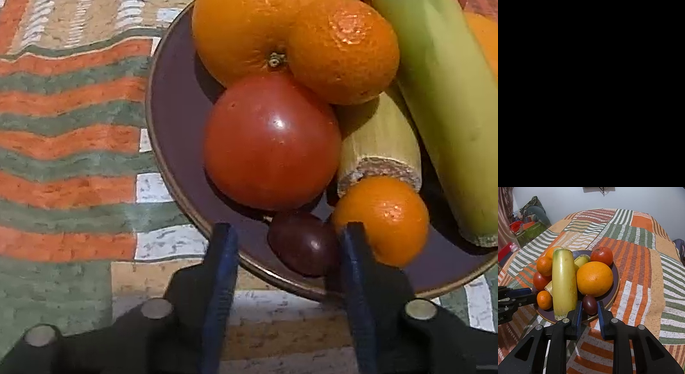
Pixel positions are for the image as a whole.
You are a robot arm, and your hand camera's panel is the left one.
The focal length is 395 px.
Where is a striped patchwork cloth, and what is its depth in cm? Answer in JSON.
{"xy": [35, 105], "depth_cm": 16.5}
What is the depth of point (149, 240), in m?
0.138
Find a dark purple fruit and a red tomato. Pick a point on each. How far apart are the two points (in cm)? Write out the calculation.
Dark purple fruit: pixel (302, 243), depth ≈ 12.8 cm
Red tomato: pixel (273, 141), depth ≈ 12.6 cm
Difference across the image ≈ 3.5 cm
Depth difference = 12.8 - 12.6 = 0.2 cm
Distance = sqrt(difference across the image^2 + depth difference^2) = sqrt(3.5^2 + 0.2^2) = 3.5 cm
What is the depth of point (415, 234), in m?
0.129
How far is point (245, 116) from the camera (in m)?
0.128
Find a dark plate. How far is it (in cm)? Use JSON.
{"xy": [170, 105], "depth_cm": 15.9}
